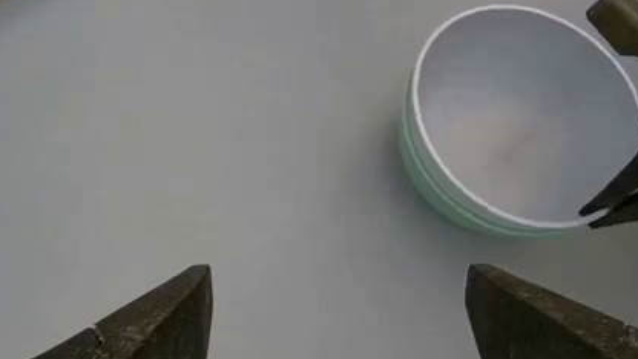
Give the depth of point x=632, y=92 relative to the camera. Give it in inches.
13.5

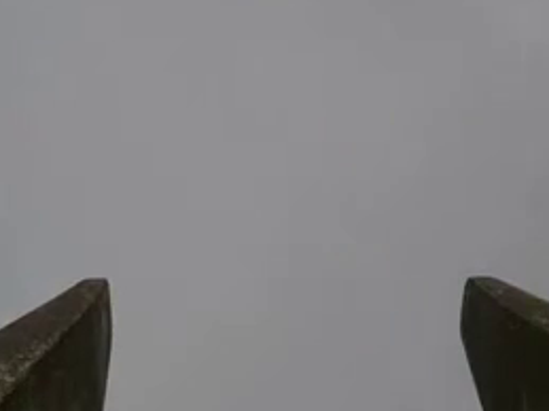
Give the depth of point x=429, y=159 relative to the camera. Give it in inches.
14.4

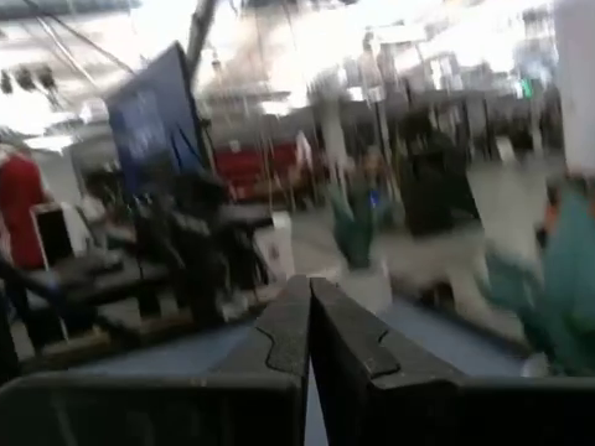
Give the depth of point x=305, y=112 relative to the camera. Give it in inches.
164.6

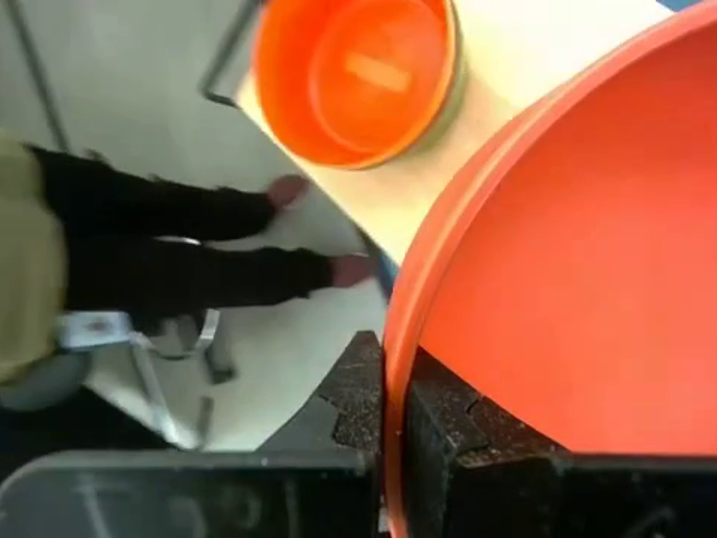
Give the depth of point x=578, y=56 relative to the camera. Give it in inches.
9.9

